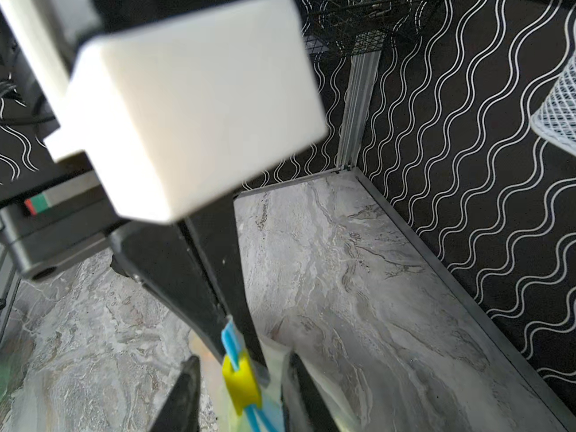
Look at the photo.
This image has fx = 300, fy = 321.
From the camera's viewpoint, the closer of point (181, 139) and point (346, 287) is point (181, 139).
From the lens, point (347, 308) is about 0.491 metres away.
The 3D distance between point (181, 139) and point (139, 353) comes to 0.478 metres.
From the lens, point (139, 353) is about 0.418 metres away.
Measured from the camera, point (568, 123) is 0.244 metres away.
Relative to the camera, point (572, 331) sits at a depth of 0.426 metres.
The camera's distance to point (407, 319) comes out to 0.485 metres.
